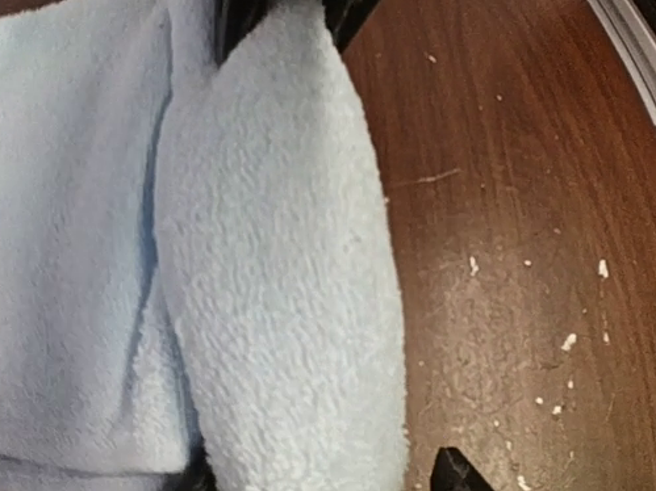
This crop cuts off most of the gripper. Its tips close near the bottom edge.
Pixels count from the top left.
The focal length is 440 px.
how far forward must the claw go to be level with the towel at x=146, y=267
3.2 cm.
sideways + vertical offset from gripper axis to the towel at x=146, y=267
Left 4.8 cm and up 3.6 cm.
